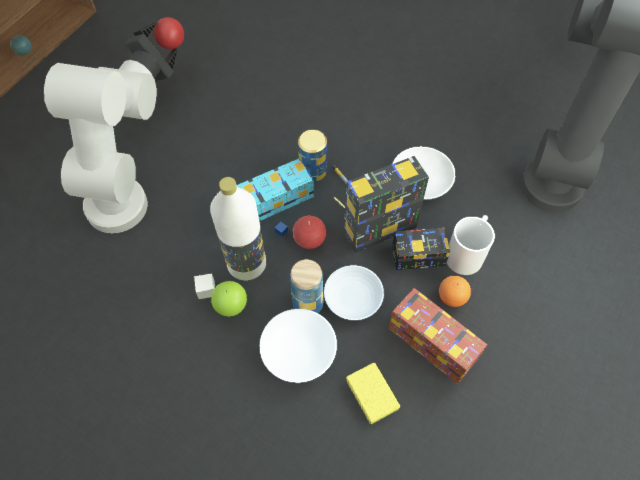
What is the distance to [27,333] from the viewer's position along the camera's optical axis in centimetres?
131.4

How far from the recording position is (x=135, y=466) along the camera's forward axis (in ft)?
3.874

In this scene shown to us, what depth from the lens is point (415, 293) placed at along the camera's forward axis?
1.252 metres

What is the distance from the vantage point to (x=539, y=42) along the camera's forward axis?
172.2 centimetres

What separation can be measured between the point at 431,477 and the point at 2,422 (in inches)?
33.15

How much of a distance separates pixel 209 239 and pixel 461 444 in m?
0.696

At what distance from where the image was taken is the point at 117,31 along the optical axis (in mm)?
1756

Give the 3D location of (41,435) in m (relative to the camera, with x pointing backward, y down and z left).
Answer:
(-1.210, 0.381, 0.543)

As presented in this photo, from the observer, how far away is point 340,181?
4.917 ft

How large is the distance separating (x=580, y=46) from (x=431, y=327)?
99.8 centimetres

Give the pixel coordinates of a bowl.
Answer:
(298, 345)

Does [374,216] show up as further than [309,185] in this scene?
No

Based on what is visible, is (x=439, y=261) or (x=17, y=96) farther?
(x=17, y=96)

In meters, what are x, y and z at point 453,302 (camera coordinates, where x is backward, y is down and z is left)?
(-1.297, 0.131, -0.279)

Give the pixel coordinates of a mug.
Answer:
[470, 238]

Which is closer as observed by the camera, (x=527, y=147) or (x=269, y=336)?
(x=269, y=336)

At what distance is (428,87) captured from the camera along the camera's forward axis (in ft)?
5.394

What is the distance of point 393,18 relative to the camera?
1.773 meters

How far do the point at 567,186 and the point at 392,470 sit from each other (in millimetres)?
740
